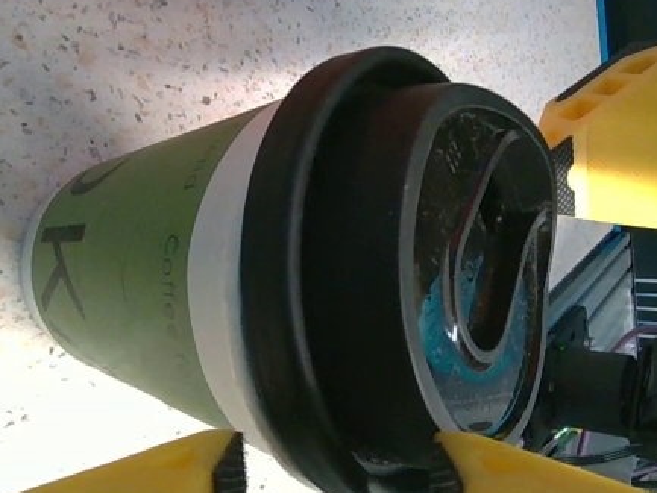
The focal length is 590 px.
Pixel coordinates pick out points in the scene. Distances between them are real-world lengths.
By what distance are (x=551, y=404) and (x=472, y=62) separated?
0.264 metres

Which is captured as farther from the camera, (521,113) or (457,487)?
(521,113)

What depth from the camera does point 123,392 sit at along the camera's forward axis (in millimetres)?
195

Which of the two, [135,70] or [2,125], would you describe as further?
[135,70]

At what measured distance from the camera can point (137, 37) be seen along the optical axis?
0.647 feet

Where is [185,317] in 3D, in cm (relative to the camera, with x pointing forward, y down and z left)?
(10.0, 1.2, 2.4)

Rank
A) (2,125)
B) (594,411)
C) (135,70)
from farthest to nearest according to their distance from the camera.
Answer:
(594,411)
(135,70)
(2,125)

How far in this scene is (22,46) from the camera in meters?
0.168

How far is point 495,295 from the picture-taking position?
122 millimetres

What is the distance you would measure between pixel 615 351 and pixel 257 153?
2.235 ft

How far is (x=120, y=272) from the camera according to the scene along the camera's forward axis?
0.389 feet

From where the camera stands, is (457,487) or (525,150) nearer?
(457,487)

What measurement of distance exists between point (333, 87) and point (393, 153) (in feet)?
0.053

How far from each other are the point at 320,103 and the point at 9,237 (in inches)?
4.63

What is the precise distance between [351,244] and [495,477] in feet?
0.118

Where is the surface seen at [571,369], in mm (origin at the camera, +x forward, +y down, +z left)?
(452, 94, -186)

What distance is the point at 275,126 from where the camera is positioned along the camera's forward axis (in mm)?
93

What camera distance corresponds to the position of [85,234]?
0.442ft

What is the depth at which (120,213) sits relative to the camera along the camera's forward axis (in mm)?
124

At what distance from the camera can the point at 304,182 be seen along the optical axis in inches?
3.41

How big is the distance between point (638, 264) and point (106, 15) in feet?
2.289

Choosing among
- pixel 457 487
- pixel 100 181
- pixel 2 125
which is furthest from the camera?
pixel 2 125

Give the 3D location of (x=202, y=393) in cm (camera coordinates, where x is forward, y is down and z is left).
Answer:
(10.5, 2.6, 2.2)
